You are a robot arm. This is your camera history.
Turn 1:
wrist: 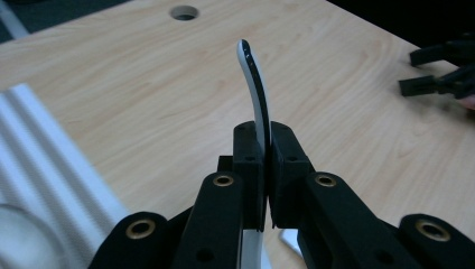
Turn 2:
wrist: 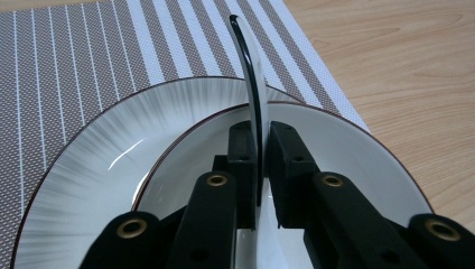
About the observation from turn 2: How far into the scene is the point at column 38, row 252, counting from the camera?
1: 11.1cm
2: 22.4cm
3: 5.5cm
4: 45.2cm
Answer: 1
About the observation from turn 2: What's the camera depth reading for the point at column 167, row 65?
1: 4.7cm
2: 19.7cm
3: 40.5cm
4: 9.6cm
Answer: 2
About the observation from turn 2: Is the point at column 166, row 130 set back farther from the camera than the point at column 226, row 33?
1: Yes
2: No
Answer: 2
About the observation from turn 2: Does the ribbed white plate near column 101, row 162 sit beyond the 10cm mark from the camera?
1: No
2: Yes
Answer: 2
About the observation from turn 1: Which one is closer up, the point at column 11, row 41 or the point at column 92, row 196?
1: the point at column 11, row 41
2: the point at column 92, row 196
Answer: 2
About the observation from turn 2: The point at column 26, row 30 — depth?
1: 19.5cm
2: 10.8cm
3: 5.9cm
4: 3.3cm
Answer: 1
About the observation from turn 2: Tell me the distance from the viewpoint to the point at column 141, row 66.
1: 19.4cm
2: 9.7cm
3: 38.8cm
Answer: 1
